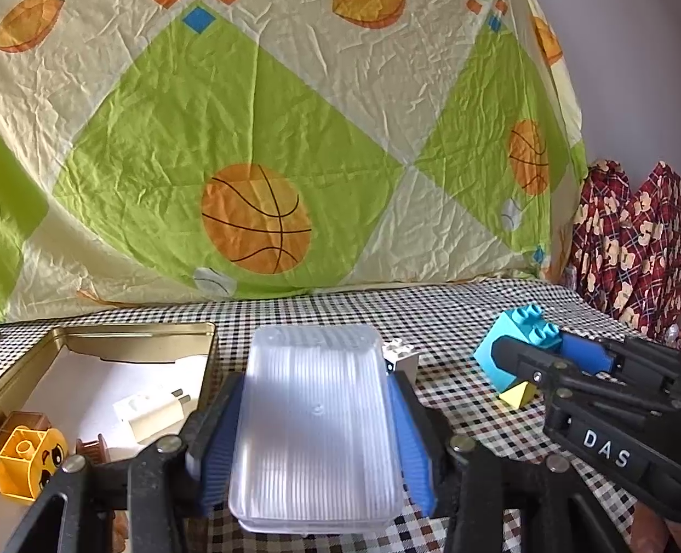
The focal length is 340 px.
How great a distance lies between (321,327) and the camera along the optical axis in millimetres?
131

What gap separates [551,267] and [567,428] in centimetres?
69.7

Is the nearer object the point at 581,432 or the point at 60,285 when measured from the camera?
the point at 581,432

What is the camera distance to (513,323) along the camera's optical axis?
0.528 ft

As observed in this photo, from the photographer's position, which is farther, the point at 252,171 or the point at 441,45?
the point at 441,45

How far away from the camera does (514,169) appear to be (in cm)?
57.8

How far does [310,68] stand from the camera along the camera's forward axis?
414 millimetres

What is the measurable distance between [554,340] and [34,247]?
611 mm

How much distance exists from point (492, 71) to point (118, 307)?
786 millimetres

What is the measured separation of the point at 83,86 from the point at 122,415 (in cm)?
43.1

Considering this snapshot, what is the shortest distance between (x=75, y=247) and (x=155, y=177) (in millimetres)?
168

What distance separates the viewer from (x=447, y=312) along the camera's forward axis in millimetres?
477

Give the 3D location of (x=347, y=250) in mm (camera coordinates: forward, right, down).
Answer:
(507, 11, -39)

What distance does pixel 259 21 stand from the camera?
1.211 feet

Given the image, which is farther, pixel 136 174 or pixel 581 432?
pixel 136 174

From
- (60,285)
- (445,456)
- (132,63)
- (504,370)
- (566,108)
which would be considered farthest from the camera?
(566,108)

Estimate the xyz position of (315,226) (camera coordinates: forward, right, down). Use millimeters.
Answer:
(479, -35, -72)

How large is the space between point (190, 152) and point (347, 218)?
0.243m

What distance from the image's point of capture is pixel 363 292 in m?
0.545

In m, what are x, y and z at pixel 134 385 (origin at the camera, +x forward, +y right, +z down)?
(0.260, -0.193, 0.102)

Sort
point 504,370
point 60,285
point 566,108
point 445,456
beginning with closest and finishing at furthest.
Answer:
1. point 445,456
2. point 504,370
3. point 60,285
4. point 566,108

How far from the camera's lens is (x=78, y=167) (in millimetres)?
335

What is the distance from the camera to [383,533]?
0.491 feet
